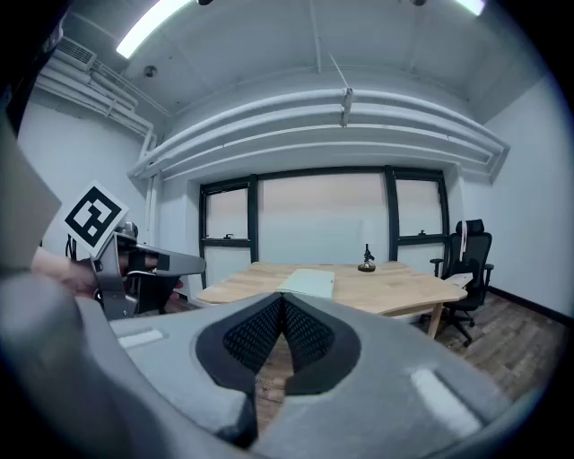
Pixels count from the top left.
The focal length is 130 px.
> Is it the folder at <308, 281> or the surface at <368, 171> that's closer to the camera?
folder at <308, 281>
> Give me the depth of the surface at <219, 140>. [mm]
1156
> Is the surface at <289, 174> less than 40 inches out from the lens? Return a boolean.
false
